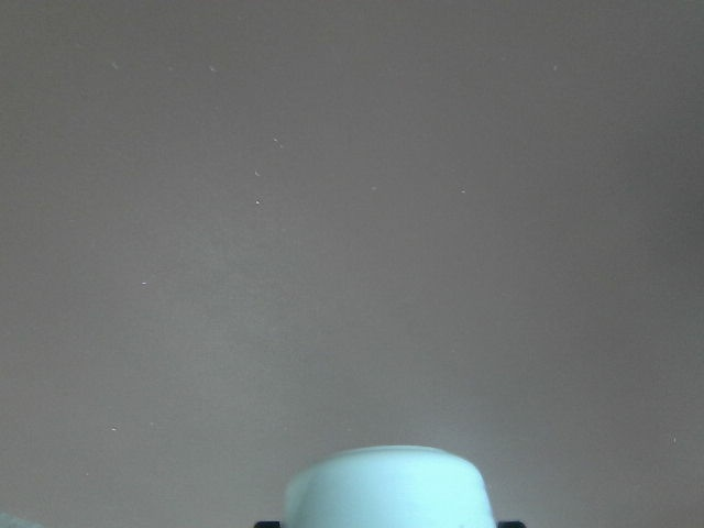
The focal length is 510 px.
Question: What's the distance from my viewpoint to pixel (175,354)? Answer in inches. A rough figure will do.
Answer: 17 in

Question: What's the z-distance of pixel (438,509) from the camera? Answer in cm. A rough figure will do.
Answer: 13 cm

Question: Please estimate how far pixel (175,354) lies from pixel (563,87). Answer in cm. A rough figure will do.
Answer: 34 cm

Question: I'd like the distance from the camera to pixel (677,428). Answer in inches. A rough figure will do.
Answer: 19 in

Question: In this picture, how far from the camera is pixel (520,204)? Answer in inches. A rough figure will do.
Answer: 13 in

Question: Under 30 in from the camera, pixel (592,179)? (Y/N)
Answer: Y

